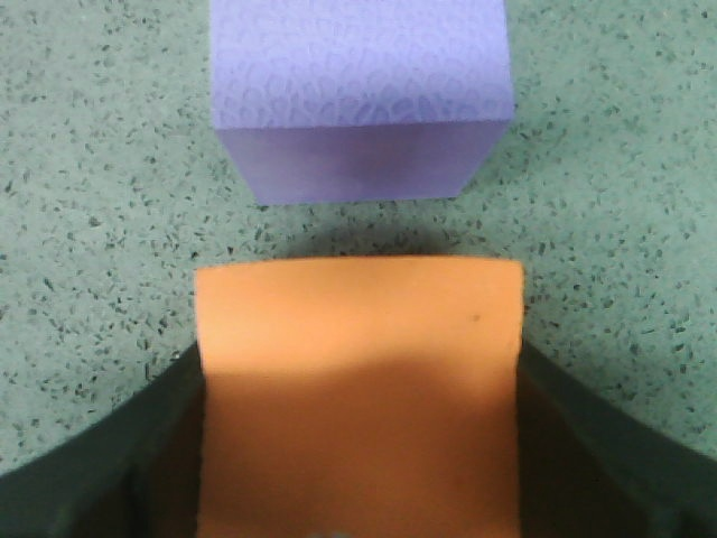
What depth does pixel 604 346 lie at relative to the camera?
0.16 meters

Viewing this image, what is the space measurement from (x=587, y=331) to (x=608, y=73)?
0.269 feet

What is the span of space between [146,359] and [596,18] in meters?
0.17

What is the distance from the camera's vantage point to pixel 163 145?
16.9 cm

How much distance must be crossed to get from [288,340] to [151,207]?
8.9 centimetres

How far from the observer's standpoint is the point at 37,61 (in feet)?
0.57

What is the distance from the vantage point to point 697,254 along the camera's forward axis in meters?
0.17

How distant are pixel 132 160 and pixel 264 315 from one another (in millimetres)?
96

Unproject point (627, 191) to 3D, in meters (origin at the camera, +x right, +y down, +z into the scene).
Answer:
(0.082, -0.016, 0.169)

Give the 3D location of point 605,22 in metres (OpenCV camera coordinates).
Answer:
(0.080, -0.071, 0.179)

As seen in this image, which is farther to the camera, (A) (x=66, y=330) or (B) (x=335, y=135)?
(A) (x=66, y=330)

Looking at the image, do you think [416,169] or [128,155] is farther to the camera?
[128,155]

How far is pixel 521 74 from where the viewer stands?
175 millimetres

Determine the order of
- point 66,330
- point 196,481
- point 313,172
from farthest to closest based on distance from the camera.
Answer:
point 66,330 → point 313,172 → point 196,481

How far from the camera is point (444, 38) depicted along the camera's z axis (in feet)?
0.37

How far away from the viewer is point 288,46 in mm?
111

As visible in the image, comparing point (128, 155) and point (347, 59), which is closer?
point (347, 59)

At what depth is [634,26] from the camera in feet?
0.59

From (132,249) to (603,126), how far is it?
0.15 meters

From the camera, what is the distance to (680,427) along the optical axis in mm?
156

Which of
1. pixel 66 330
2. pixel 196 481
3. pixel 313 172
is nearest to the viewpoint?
pixel 196 481

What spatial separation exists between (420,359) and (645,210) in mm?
108

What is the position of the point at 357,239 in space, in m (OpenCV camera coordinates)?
(0.000, -0.001, 0.164)
